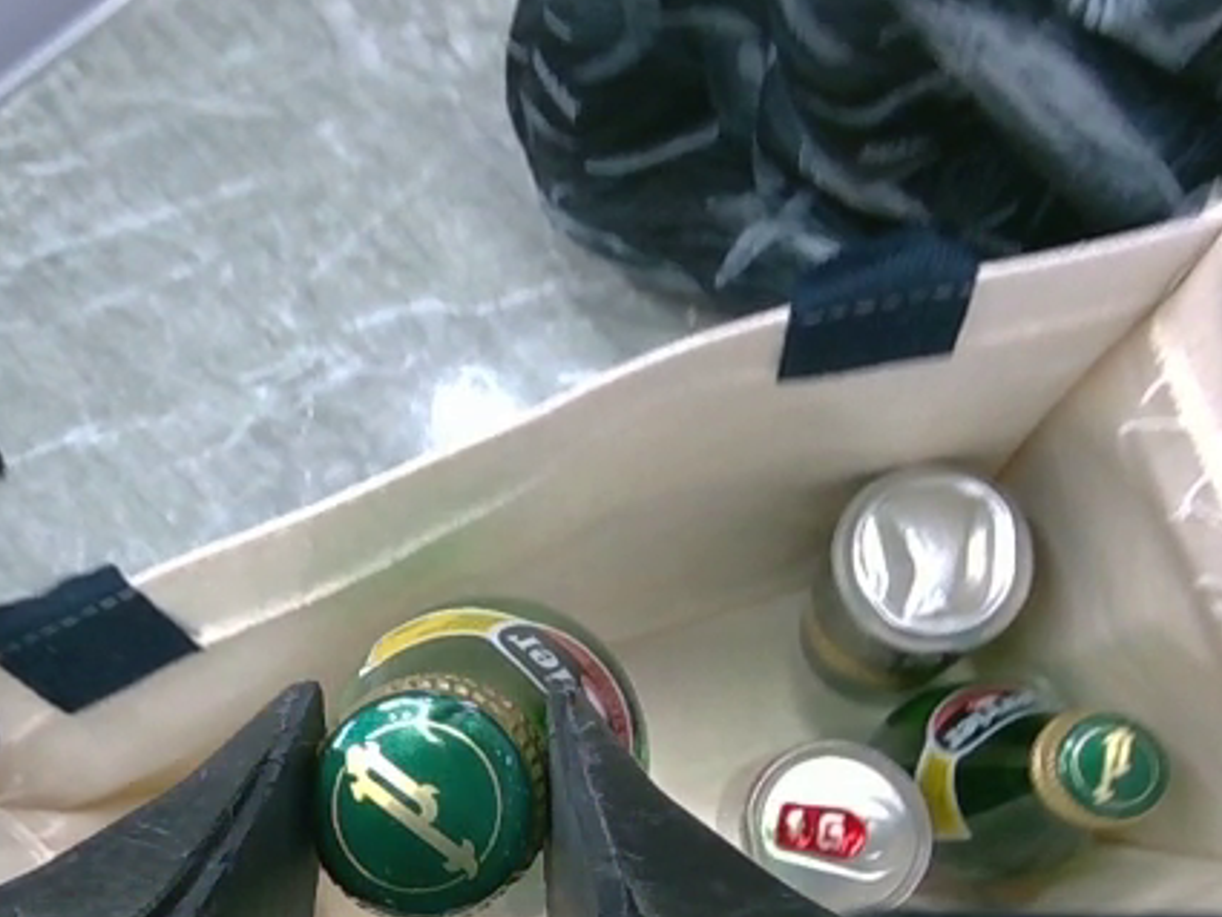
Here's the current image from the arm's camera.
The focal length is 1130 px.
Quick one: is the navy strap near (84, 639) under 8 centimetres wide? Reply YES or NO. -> YES.
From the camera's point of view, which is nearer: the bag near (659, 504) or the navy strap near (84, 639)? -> The navy strap.
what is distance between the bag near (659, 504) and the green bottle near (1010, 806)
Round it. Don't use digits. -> Thirteen centimetres.
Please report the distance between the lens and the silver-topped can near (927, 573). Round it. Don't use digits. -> Thirty-two centimetres.
